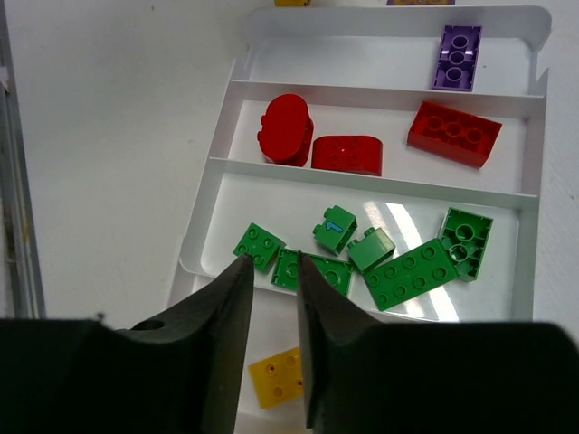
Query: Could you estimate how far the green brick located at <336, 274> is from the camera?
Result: About 0.285 m
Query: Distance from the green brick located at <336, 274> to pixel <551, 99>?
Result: About 0.234 m
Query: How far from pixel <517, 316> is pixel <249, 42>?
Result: About 0.359 m
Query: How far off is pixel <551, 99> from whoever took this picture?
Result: About 0.295 m
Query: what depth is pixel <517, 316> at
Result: About 0.250 m
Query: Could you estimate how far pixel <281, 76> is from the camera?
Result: About 0.360 m
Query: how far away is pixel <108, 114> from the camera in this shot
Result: About 0.408 m
